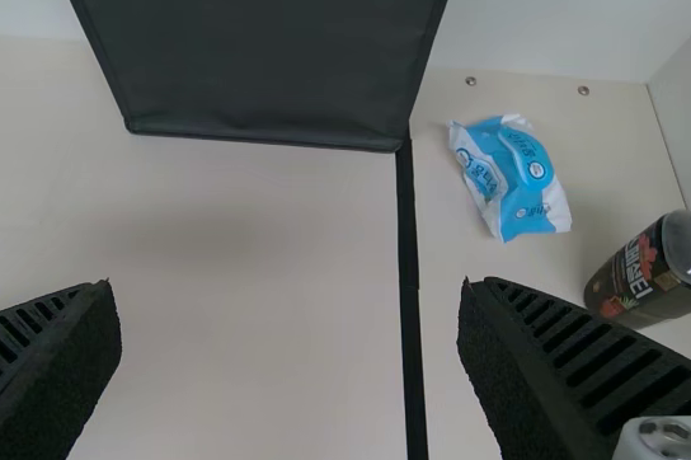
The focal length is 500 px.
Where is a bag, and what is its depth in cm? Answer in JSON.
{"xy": [302, 51], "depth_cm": 42.8}
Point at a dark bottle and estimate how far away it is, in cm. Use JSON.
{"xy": [670, 273], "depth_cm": 36.9}
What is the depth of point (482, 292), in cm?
10.5
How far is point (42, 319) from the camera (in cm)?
9.5
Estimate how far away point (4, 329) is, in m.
0.089
